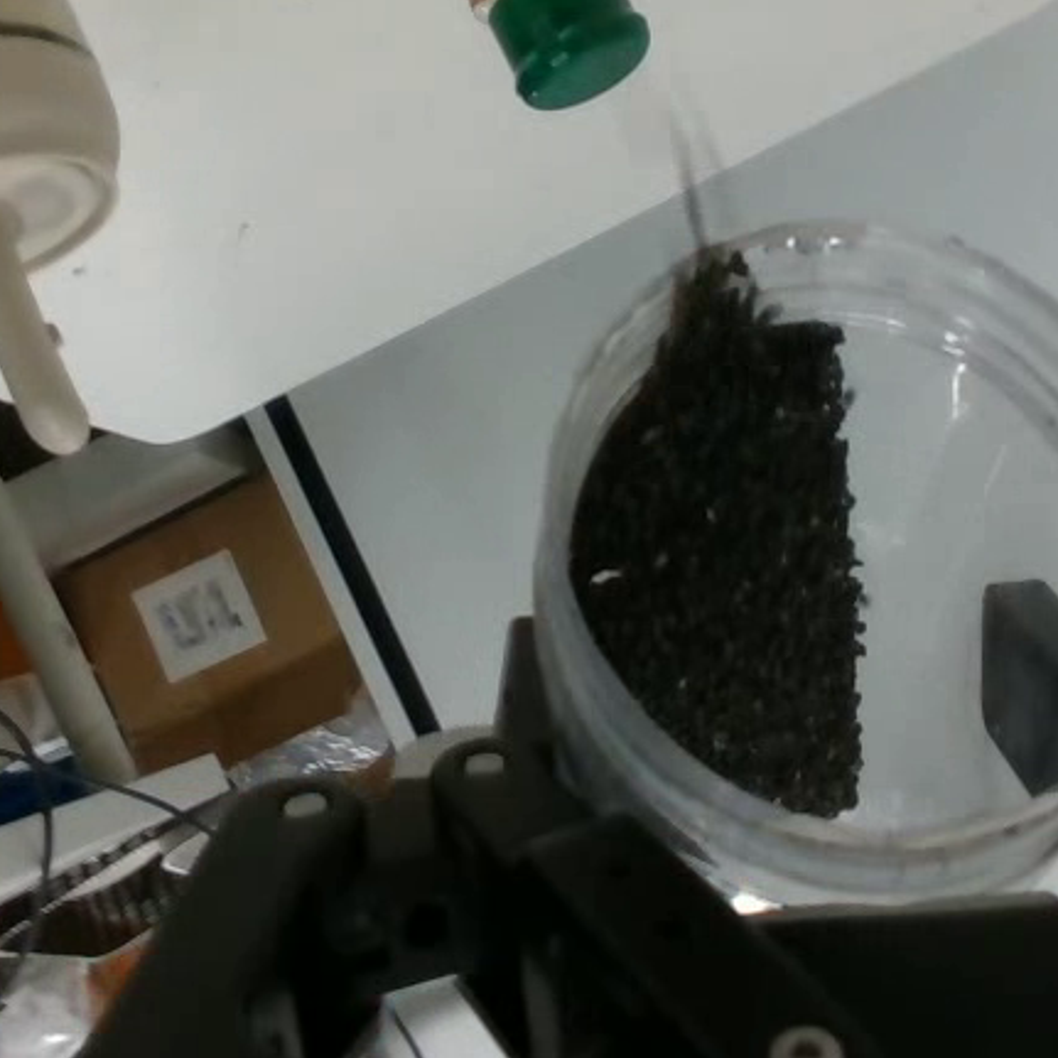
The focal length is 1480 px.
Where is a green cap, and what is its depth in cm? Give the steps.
Location: (565, 23)
Edges: (509, 58), (629, 3)
Size in the image = √((629 - 509)² + (58 - 3)²) = 132 px
Actual size ≈ 3.2 cm
Distance = focal length · actual size / size in the image = 1480 · 3.2 / 132 = 35.9 cm
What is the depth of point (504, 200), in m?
0.74
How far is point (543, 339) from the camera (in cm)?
113.8
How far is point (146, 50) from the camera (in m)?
0.47
